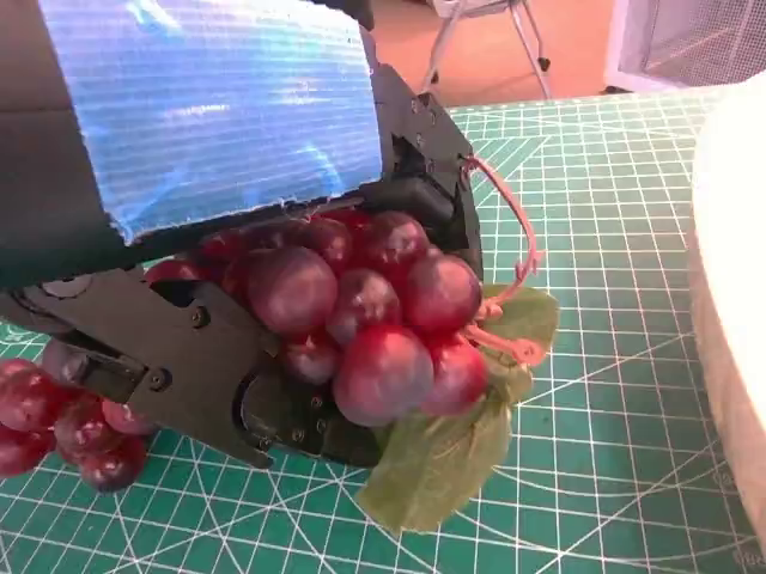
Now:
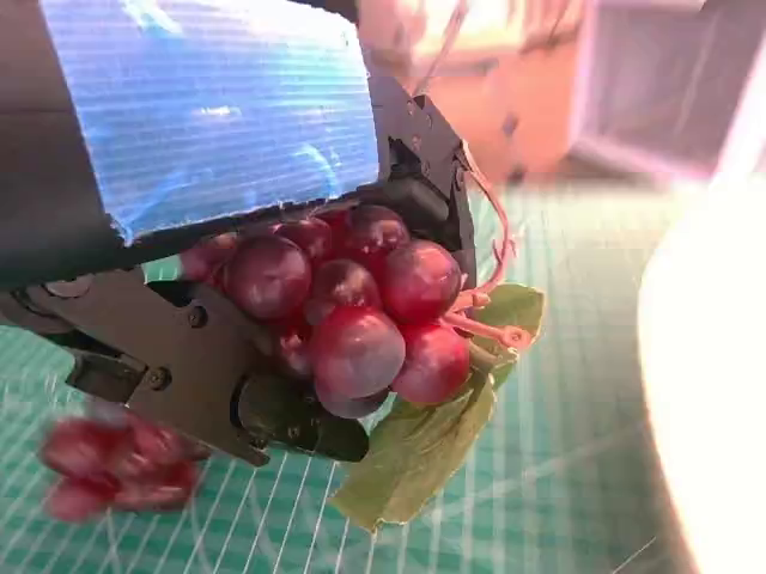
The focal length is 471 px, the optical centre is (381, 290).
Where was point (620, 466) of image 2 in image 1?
[664, 388]
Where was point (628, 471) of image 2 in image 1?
[675, 393]
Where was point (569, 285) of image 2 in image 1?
[603, 190]
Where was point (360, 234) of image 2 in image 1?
moved
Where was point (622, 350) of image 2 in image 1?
[668, 259]
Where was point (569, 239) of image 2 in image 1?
[603, 142]
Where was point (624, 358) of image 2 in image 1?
[669, 266]
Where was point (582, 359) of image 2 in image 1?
[618, 270]
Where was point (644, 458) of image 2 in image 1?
[694, 378]
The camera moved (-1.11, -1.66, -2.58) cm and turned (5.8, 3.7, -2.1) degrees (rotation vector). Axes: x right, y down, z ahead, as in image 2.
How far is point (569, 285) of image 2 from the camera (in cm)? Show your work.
Same point in image 1: (603, 190)
Lens distortion: small
Corrected for the turn = (603, 190) rotated by (-5.8, -3.7, 2.1) degrees = (566, 248)
Parallax in y = 248 - 285 = -37 px
Pixels from centre = 248 - 290 = -42 px
Depth = (focal length × move down - pixels from centre × move ahead) / parallax = (471 × (-1.66) - (-42) × (-2.58)) / (-37) = (-781.86 - 108.36) / (-37) = -890.22 / (-37) = 24.1 cm
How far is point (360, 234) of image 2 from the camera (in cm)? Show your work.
Same point in image 1: it moved, so can't triangulate
Depth by eye ≈ 10.3 cm
